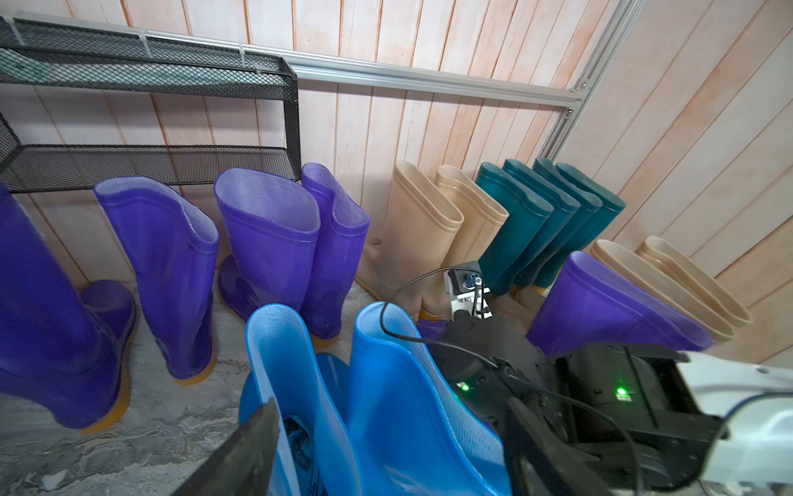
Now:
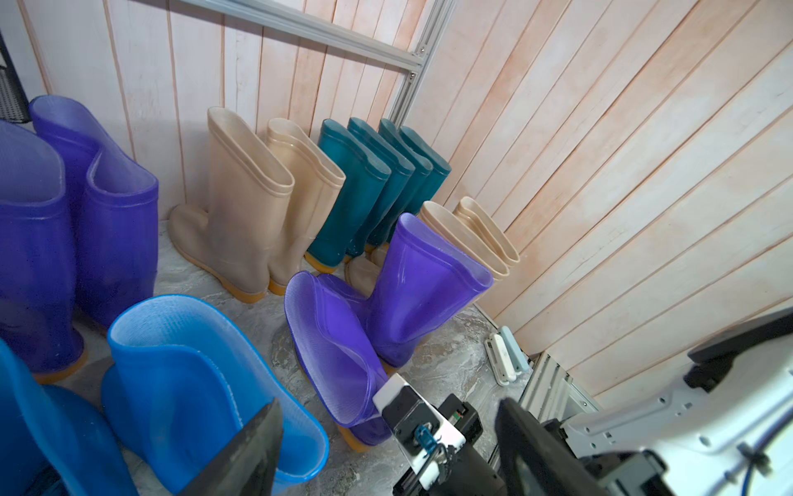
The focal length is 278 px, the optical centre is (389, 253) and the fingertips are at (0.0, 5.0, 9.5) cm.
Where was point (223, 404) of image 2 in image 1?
[429, 404]
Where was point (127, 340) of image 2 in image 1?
[365, 331]
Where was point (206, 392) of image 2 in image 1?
[411, 391]
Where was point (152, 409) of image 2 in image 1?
[367, 397]
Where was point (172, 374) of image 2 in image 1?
[388, 368]
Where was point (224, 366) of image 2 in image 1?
[427, 371]
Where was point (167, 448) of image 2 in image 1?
[362, 433]
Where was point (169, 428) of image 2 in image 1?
[368, 415]
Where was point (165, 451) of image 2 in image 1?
[360, 435]
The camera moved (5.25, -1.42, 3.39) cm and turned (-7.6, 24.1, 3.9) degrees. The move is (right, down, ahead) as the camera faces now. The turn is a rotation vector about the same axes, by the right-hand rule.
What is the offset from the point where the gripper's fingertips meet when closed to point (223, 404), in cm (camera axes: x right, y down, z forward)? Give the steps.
Same point in image 1: (429, 404)
Lens distortion: small
With the camera's turn undone = (429, 404) rotated by (7.6, -24.1, -3.9) degrees = (320, 363)
Disparity in x = 320 - 223 = 97 px
Pixels from centre = 320 - 389 = -69 px
Depth = (focal length · move right - pixels from centre · move ahead) / disparity = (278 · 5.25 - (-69) · 3.39) / 97 = (1459.5 - (-233.91)) / 97 = 1693.41 / 97 = 17.5 cm
Right of the camera ≈ -10.5 cm
Down from the camera ≈ 9.0 cm
From the fingertips = (right, down, depth) - fingertips = (-10.5, 9.0, 17.5) - (0.0, 5.0, 9.5) = (-10.5, 4.0, 8.0) cm
Between the fingers? no
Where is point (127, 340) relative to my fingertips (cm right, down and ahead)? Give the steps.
Same point in image 1: (365, 331)
Lens distortion: small
With the camera's turn undone = (365, 331) rotated by (7.6, -24.1, -3.9) degrees = (243, 305)
Disparity in x = 243 - 127 = 116 px
Pixels from centre = 243 - 389 = -146 px
Depth = (focal length · move right - pixels from centre · move ahead) / disparity = (278 · 5.25 - (-146) · 3.39) / 116 = (1459.5 - (-494.94)) / 116 = 1954.44 / 116 = 16.8 cm
Right of the camera ≈ -15.9 cm
Down from the camera ≈ 4.9 cm
From the fingertips = (right, down, depth) - fingertips = (-15.9, 4.9, 16.8) - (0.0, 5.0, 9.5) = (-15.9, -0.1, 7.3) cm
Between the fingers? no
